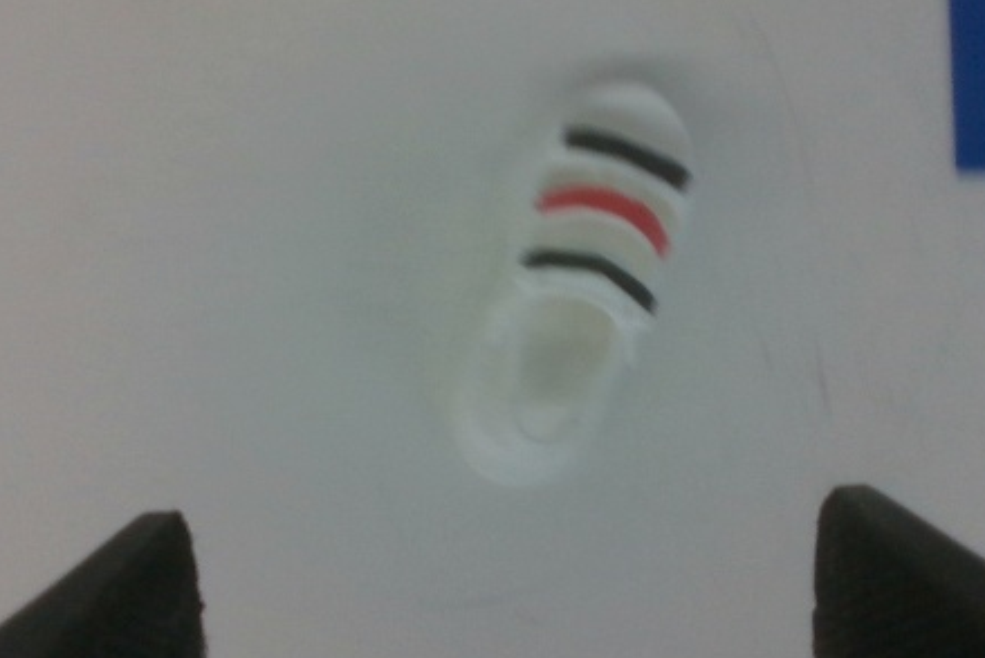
* **the shoe range from camera:** 30.6 cm
* **L/R of the shoe w.r.t. gripper:** right
